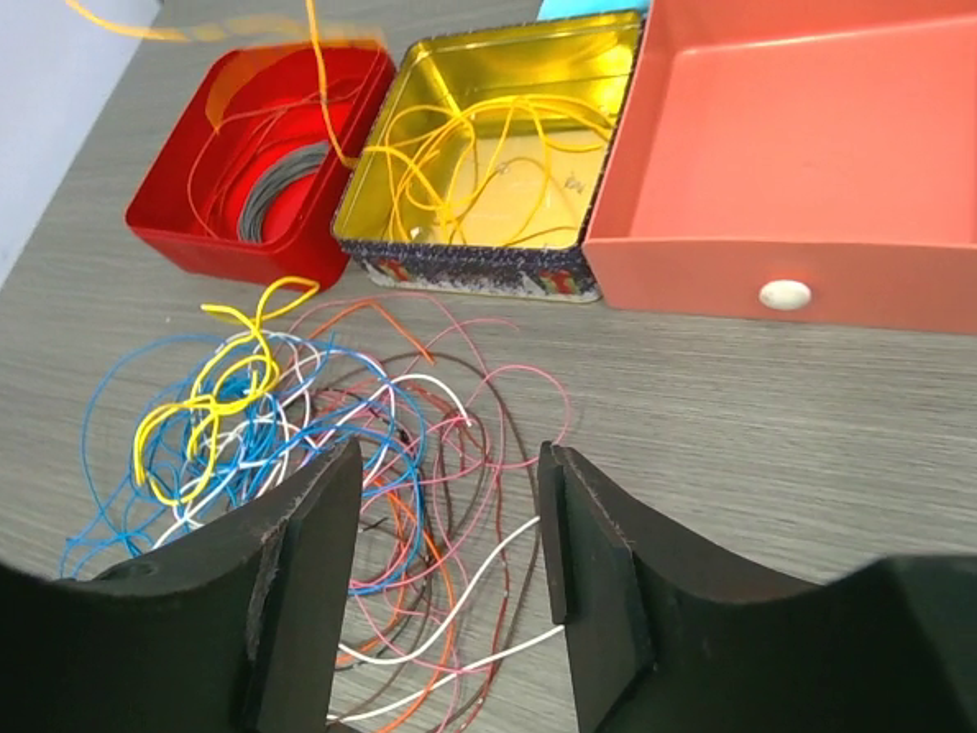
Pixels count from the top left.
By how much, and which way, is the grey coil at (301,161) off to the side of the gripper? Round it.
Answer:
left: 5 inches
I need the distance from the fingertips to the red tray at (298,247). Round it.
Answer:
12 inches
What advance is still needed to bring the fingertips level with the grey coil at (301,161)? Round it.
Answer:
15 inches
Am I, at my fingertips, closer than 6 inches to the white knob at (782,296)? Write 1 for yes and 0 for no.
Answer:
0
